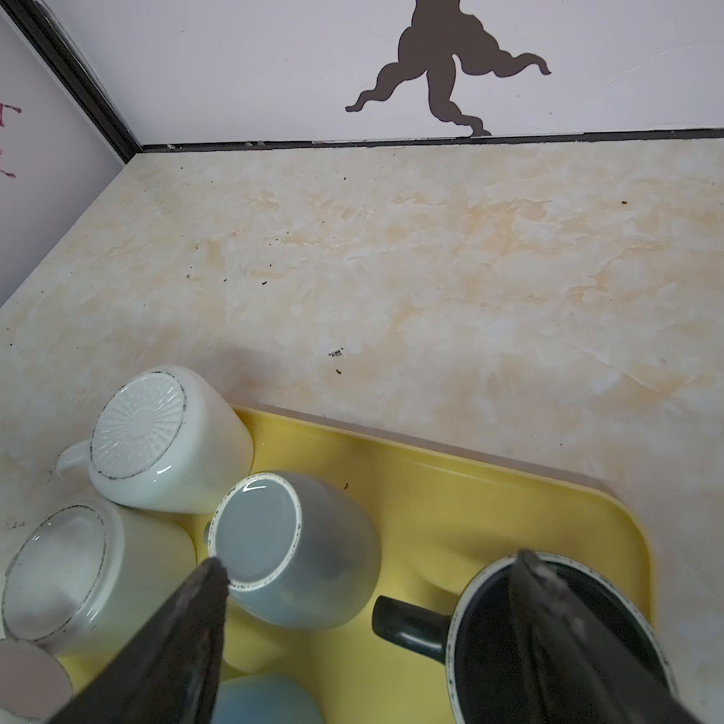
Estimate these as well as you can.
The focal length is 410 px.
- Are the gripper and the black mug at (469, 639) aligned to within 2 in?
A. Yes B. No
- B
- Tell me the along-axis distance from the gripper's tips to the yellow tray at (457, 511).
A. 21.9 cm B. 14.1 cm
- B
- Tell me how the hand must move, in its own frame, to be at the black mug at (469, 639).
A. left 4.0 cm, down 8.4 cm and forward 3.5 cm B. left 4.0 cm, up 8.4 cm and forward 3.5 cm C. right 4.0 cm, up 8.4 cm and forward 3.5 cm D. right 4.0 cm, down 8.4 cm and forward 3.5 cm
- D
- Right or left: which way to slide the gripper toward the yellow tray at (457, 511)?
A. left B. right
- B
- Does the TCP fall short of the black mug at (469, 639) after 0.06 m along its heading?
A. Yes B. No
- B
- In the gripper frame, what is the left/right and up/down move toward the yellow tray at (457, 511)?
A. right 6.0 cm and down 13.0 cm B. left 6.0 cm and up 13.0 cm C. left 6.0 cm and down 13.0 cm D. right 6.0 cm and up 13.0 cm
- A
